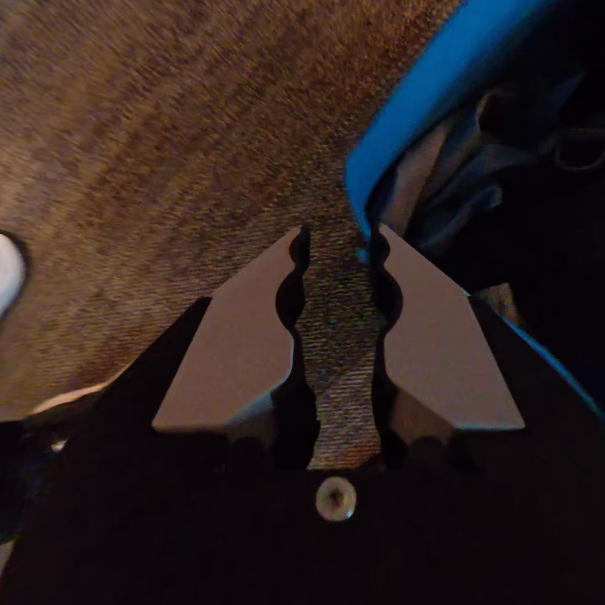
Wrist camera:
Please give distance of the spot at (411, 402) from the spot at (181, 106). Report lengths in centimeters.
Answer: It comes to 56.6 centimetres.
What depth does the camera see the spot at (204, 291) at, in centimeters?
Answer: I'd estimate 54.0 centimetres.
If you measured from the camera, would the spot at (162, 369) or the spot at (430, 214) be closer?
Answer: The spot at (162, 369) is closer to the camera.
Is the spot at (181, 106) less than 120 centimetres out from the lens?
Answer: Yes
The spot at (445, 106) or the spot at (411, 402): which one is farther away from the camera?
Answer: The spot at (445, 106) lies farther out.
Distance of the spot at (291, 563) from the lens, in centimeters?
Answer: Maybe 4.8 centimetres.
